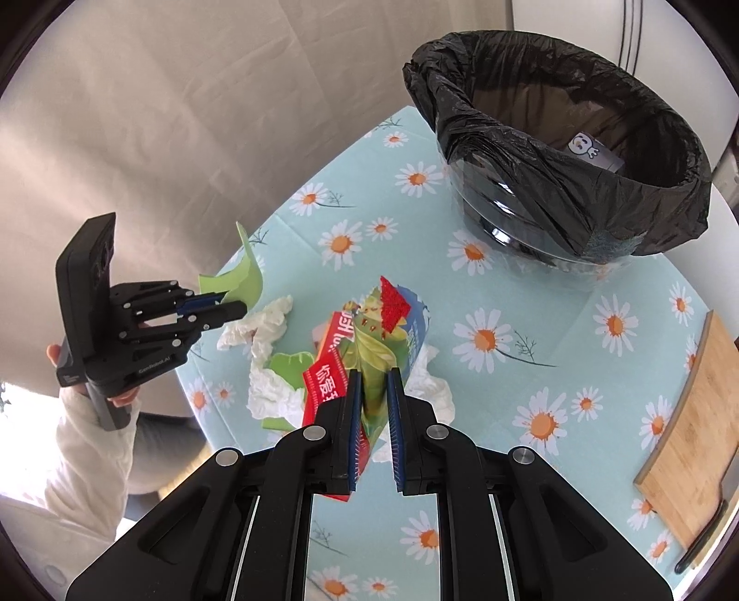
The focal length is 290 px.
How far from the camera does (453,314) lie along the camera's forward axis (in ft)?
0.908

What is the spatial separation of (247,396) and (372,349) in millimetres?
257

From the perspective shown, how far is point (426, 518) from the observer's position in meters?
0.214

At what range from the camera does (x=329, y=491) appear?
66 mm

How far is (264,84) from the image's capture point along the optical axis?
1.291 ft

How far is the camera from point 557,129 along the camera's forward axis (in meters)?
0.239

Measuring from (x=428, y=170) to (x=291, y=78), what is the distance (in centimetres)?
36.8

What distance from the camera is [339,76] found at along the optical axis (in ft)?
1.575

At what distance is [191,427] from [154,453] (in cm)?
16.1

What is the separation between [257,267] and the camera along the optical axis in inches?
8.95

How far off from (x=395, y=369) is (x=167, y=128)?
529 mm

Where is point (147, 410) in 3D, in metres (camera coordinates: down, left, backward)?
(0.280, 0.597, -0.559)

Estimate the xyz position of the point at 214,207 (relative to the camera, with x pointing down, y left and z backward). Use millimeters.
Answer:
(-206, 320, -502)

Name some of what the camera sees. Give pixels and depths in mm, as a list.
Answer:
- table [532, 287]: 260 mm
- wrapper [373, 341]: 125 mm

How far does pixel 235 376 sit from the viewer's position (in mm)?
326

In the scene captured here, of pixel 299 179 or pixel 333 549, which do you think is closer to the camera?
pixel 333 549

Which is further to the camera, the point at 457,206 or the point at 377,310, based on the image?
the point at 457,206

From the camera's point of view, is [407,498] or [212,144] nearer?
[407,498]
